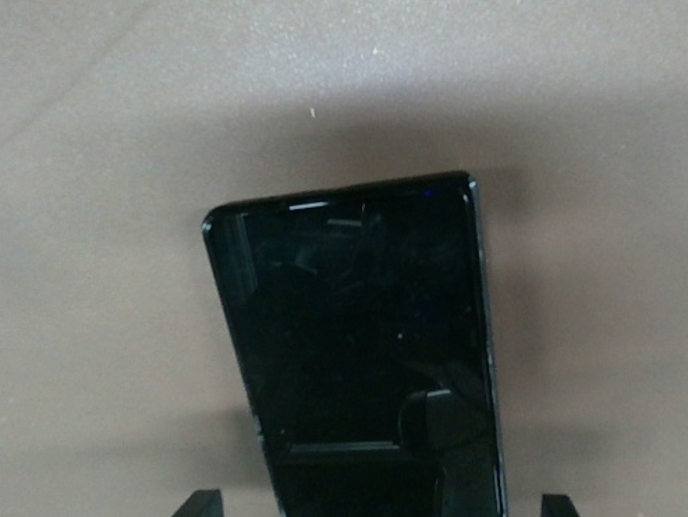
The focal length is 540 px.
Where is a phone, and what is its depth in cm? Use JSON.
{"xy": [353, 290], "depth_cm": 13.6}
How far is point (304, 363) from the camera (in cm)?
14.5
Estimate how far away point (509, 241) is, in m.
0.145
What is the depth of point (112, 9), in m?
0.127
